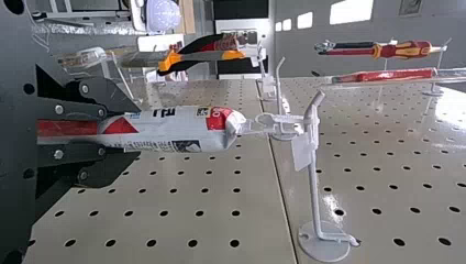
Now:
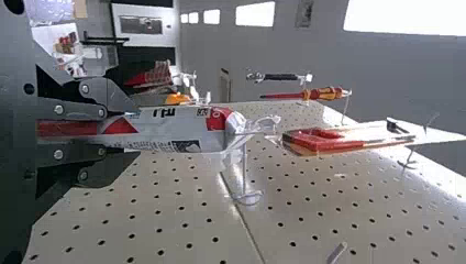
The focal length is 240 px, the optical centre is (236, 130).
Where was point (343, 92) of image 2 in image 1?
[433, 49]
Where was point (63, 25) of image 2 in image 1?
[173, 35]
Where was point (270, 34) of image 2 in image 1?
[369, 27]
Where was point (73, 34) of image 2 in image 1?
[180, 43]
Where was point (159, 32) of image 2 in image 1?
[255, 42]
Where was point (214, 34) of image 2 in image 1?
[307, 37]
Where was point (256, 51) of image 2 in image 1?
hidden
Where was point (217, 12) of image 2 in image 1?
[310, 15]
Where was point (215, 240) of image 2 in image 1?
[237, 158]
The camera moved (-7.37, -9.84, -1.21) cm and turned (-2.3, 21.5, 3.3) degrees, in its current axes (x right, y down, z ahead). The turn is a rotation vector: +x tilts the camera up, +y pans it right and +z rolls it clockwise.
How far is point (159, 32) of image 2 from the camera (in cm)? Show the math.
Same point in image 1: (255, 42)
Lens distortion: small
Without the rotation = (255, 42) rotated by (2.3, -21.5, -3.3) degrees = (156, 28)
Disparity in y = 28 - 32 = -4 px, too small to triangulate
Depth ~ 566.5 cm
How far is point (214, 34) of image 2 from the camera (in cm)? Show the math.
Same point in image 1: (307, 37)
Lens distortion: small
Without the rotation = (307, 37) rotated by (2.3, -21.5, -3.3) degrees = (210, 28)
Disparity in y = 28 - 34 = -6 px, too small to triangulate
Depth ~ 415.1 cm
